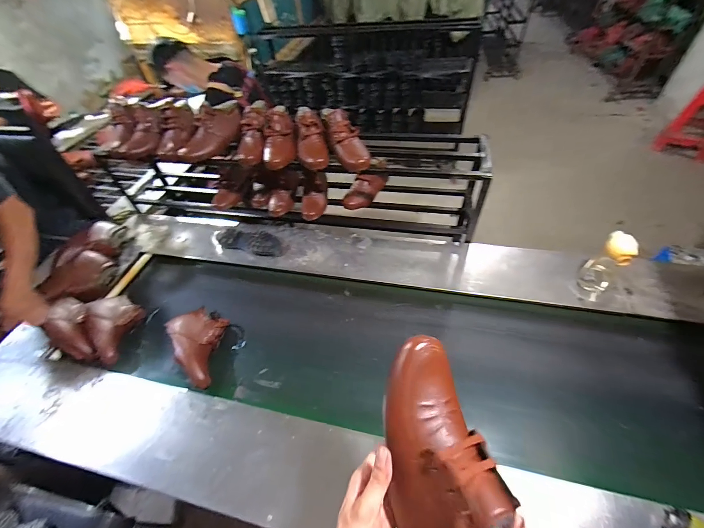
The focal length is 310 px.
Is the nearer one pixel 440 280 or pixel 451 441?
pixel 451 441

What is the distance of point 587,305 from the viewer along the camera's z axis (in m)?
0.947

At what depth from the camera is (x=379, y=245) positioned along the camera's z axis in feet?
3.891

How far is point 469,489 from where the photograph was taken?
0.329 metres

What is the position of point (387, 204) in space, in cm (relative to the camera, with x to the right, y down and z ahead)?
(15.1, -25.1, 129.0)

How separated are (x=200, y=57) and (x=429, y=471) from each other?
2025 mm

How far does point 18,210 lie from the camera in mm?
1042

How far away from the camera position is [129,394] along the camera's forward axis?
39.83 inches

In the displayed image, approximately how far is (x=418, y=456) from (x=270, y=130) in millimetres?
1042

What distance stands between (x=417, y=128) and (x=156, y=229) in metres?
2.199

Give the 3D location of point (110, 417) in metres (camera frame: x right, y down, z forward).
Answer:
(-0.758, 0.482, 0.961)

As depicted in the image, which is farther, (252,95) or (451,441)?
(252,95)

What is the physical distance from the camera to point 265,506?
73.6cm

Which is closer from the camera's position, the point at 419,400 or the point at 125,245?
the point at 419,400

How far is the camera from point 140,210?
5.000 ft

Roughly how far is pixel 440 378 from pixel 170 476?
32.16 inches

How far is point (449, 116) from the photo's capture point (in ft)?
8.187

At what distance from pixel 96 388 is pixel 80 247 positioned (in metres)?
0.608

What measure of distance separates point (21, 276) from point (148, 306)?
43.7 cm

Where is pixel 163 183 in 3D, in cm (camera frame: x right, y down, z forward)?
(-100.1, -42.8, 162.4)

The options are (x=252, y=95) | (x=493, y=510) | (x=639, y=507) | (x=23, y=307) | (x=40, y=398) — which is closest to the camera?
(x=493, y=510)

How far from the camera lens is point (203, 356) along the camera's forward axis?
948 mm

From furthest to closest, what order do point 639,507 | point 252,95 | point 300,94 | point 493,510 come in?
point 300,94
point 252,95
point 639,507
point 493,510
